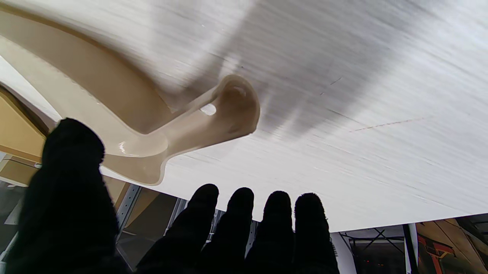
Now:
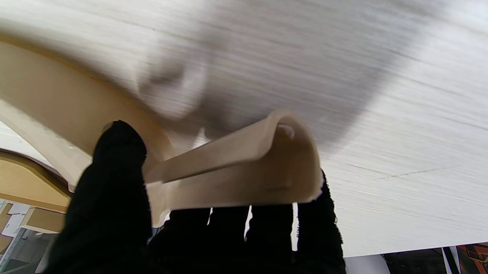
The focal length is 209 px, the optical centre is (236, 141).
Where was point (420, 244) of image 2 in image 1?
[386, 219]
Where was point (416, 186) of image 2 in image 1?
[389, 142]
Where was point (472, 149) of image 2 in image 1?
[446, 95]
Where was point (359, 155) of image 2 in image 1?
[339, 98]
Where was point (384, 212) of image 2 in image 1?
[356, 175]
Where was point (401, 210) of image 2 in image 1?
[373, 174]
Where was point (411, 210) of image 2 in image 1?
[382, 174]
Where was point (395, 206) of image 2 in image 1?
[368, 168]
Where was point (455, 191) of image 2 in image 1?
[425, 150]
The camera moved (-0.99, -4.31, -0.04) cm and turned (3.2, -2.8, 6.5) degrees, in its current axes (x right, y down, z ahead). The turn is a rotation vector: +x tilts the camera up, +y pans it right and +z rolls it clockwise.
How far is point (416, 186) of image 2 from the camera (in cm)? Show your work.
Same point in image 1: (389, 142)
Lens distortion: small
Corrected for the turn = (389, 142) rotated by (-3.2, 2.8, -6.5) degrees = (405, 135)
Parallax in y = 135 - 186 = -51 px
Pixels from centre = 135 - 141 = -6 px
Depth = (focal length * move down - pixels from centre * move ahead) / parallax = (209 * (-4.31) - (-6) * (-0.04)) / (-51) = (-900.79 - 0.24) / (-51) = -901.03 / (-51) = 17.7 cm
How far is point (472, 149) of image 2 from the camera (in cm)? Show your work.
Same point in image 1: (446, 95)
Lens distortion: too large to triangulate
Depth by eye ~ 12.7 cm
